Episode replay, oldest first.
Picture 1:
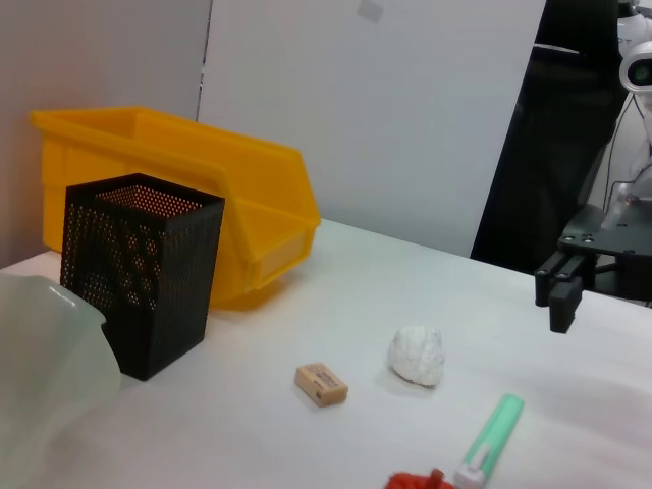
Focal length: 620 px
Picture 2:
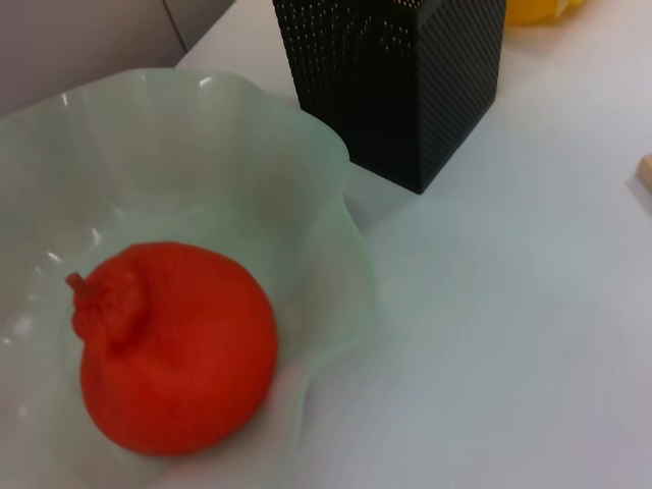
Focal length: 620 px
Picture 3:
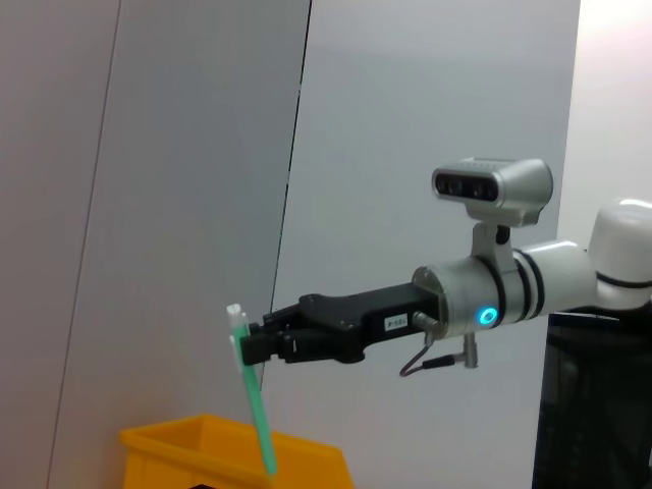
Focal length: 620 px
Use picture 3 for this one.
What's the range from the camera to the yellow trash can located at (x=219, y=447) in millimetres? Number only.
716
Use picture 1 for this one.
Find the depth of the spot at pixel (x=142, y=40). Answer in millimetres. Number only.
657
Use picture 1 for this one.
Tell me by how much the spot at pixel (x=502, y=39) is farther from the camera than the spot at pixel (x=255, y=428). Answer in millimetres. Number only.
382
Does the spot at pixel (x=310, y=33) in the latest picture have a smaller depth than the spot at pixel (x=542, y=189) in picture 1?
yep
